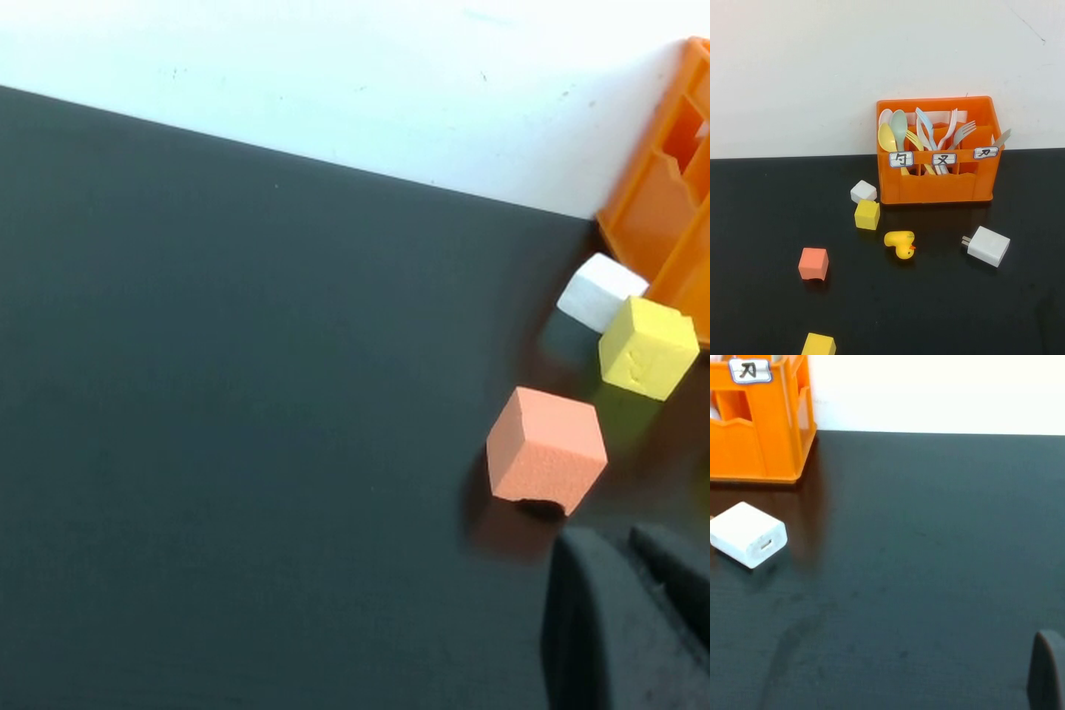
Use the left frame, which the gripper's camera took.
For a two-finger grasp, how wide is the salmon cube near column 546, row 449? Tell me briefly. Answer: About 5.2 cm across.
